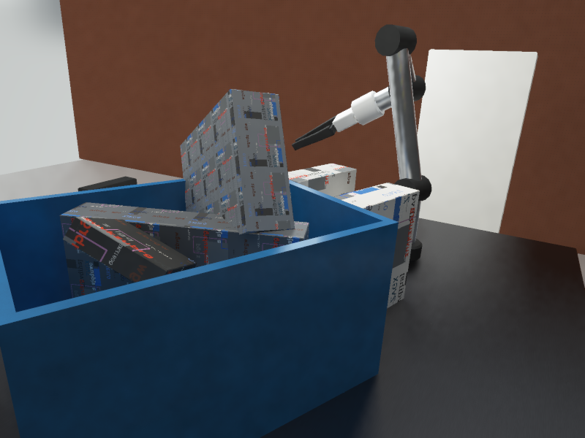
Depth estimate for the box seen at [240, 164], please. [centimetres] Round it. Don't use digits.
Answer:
Forty-seven centimetres
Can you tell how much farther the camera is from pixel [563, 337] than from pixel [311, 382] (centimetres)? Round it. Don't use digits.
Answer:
Eighteen centimetres
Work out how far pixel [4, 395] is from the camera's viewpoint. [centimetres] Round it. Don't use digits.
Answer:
Fifty-two centimetres
